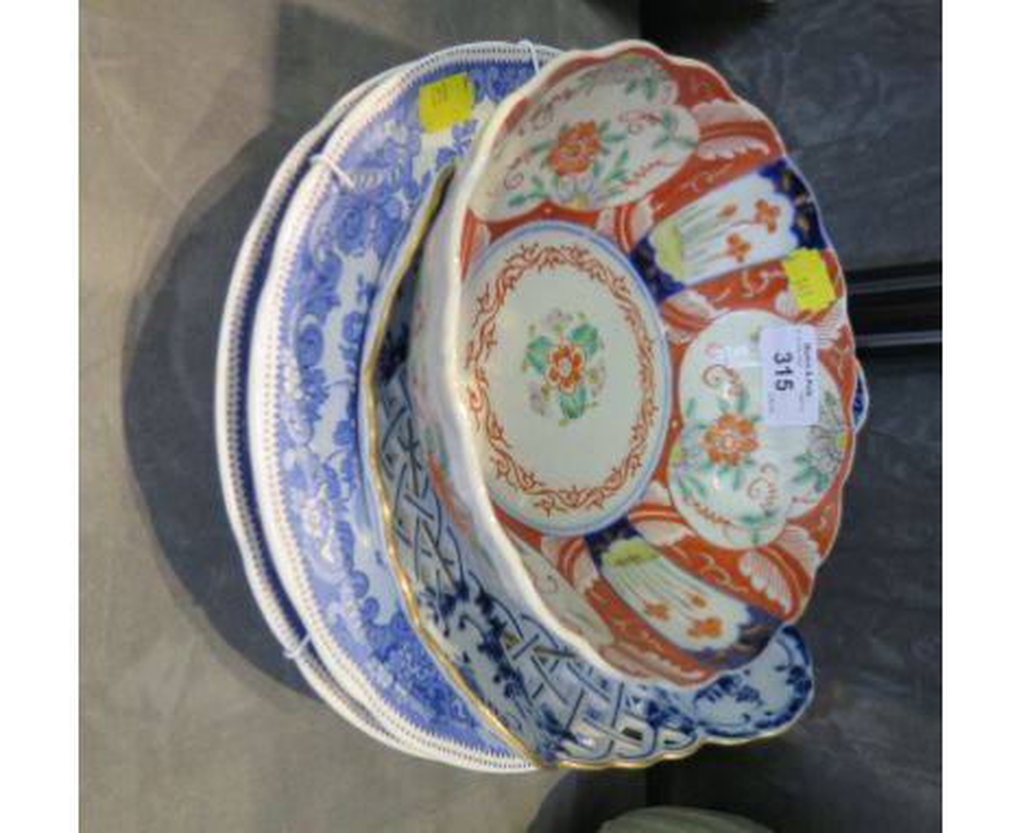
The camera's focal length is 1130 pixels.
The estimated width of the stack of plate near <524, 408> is 0.261 m.
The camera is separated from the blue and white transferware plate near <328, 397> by 0.372 m.
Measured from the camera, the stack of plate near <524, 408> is 0.437 m away.
